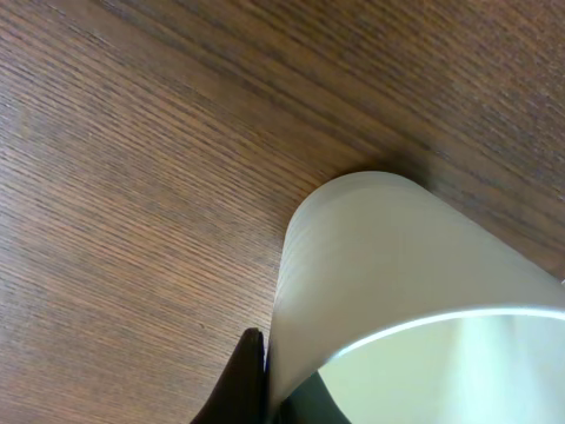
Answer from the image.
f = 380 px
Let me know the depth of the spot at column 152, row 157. Approximately 5.1 in.
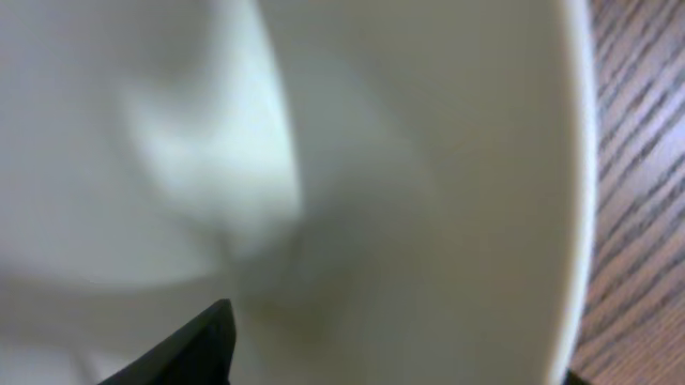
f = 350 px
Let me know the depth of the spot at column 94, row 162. Approximately 3.9 in.
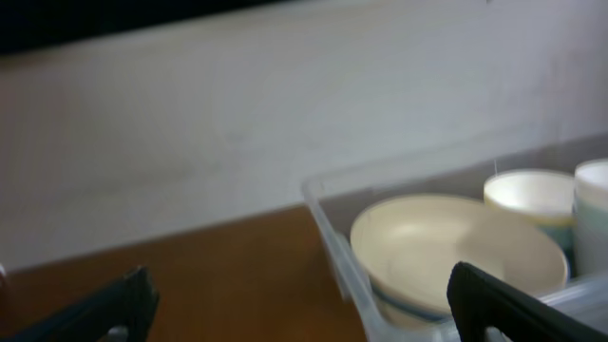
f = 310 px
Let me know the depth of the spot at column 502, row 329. Approximately 2.8 in.
